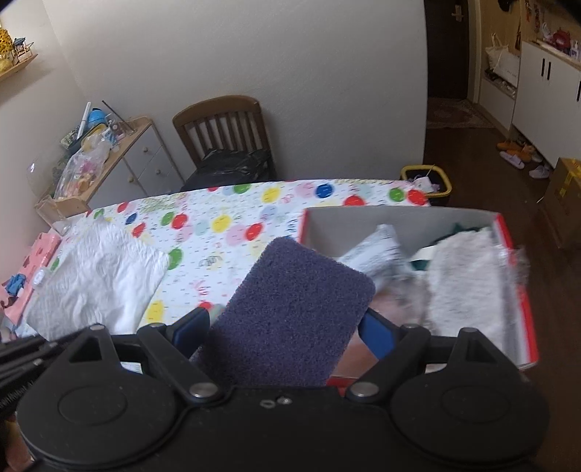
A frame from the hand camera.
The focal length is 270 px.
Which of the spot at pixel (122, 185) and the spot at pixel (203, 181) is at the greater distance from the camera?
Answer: The spot at pixel (203, 181)
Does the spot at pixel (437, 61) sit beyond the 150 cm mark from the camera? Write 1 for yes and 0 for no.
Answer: 1
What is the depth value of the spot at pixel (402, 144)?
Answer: 118.7 cm
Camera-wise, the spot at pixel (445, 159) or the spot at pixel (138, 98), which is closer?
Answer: The spot at pixel (138, 98)
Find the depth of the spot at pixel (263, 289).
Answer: 13.4 cm
